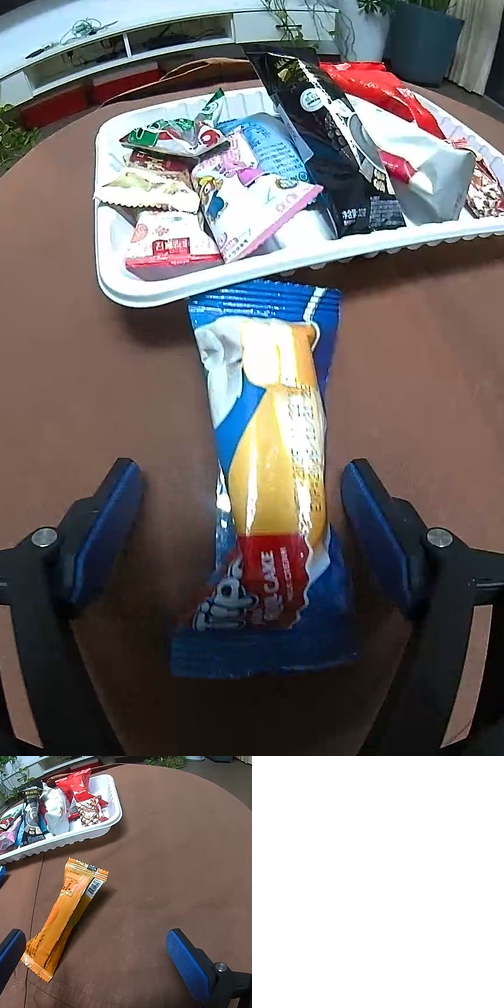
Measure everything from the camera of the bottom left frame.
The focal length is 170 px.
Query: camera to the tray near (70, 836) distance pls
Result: Around 22.4 centimetres.
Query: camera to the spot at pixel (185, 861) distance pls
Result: Around 19.1 centimetres.
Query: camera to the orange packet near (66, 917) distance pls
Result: Around 14.1 centimetres.
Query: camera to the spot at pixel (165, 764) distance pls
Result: Around 152.1 centimetres.
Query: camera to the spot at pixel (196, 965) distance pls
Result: Around 7.5 centimetres.
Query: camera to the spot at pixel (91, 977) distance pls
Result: Around 13.4 centimetres.
